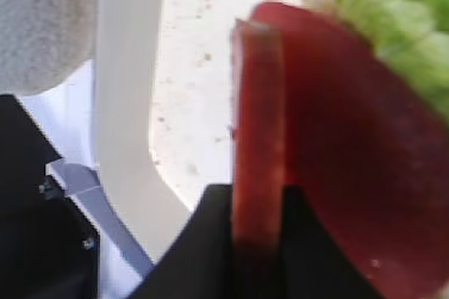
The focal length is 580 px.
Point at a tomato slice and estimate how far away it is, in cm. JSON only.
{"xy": [373, 160], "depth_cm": 11.2}
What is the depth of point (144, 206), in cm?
26.2
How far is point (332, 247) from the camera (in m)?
0.092
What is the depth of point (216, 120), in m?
0.226
